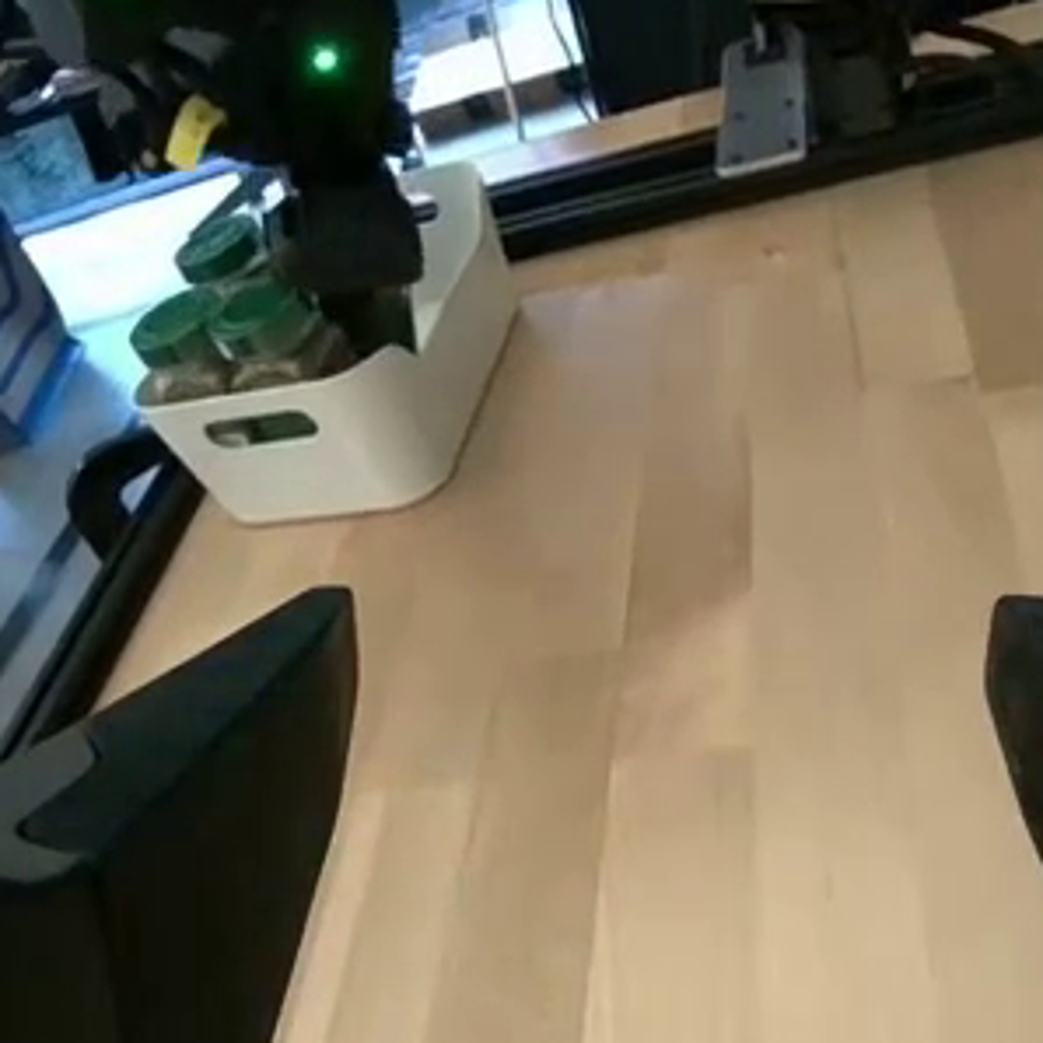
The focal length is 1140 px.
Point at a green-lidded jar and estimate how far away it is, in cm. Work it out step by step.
Pixel: (169, 337)
Edge pixels: (171, 300), (189, 396)
Size in the image = √((189 − 171)² + (396 − 300)²) = 98 px
True size ≈ 4.6 cm
Distance = focal length × true size ÷ size in the image = 1140 × 4.6 ÷ 98 = 53.5 cm
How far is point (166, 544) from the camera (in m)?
0.567
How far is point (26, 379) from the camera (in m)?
2.891
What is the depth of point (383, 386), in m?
0.483
